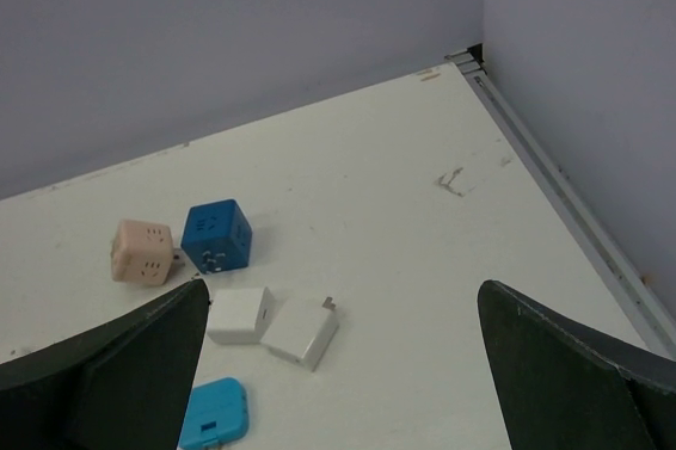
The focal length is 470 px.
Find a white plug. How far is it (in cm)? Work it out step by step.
Location: (301, 332)
Opposite edges: (285, 359), (317, 300)
Apparent size = sqrt((317 - 285)^2 + (359 - 300)^2) = 67 px
Actual size ≈ 6.4 cm
Depth = focal length * actual size / apparent size = 470 * 6.4 / 67 = 44.9 cm
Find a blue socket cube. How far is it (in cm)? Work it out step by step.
Location: (215, 242)
Opposite edges: (182, 242), (251, 231)
Apparent size = sqrt((251 - 182)^2 + (242 - 231)^2) = 70 px
Actual size ≈ 8.1 cm
Depth = focal length * actual size / apparent size = 470 * 8.1 / 70 = 54.4 cm
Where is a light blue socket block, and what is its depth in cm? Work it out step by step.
Location: (215, 419)
Opposite edges: (202, 386), (219, 443)
Apparent size = sqrt((219 - 202)^2 + (443 - 386)^2) = 59 px
Actual size ≈ 5.6 cm
Depth = focal length * actual size / apparent size = 470 * 5.6 / 59 = 44.6 cm
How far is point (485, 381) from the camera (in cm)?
40.4
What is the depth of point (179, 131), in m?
0.787
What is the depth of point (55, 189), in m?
0.760
